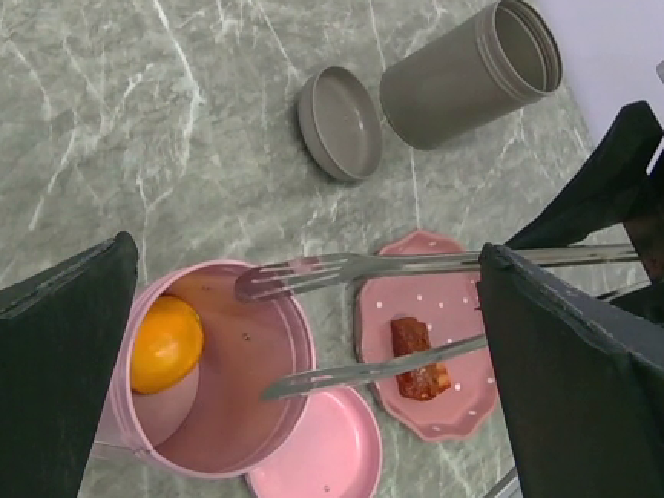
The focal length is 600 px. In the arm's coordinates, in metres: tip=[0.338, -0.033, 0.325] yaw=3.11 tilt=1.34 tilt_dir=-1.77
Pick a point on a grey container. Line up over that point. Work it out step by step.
Grey container: at (493, 65)
Spot straight below the gripper: (43, 364)
Gap right in the picture: about 0.302 m
Gap up in the picture: about 0.271 m
Picture right, in the arm's axes = (cos(yaw), sin(yaw)) = (cos(3.11), sin(3.11)) = (-1.000, 0.032)
Picture up, in the arm's axes = (-sin(yaw), cos(yaw)) = (-0.032, -1.000)
Move = gap right * picture right + gap up * picture up = 0.302 * (-1.000, 0.032) + 0.271 * (-0.032, -1.000) = (-0.311, -0.261) m
Goal = tip + move = (0.338, -0.033) + (-0.311, -0.261) = (0.027, -0.294) m
Distance to move = sqrt((-0.311)^2 + (-0.261)^2) = 0.406 m
Lined up already (within 0.02 m)? 0.406 >= 0.02, so no
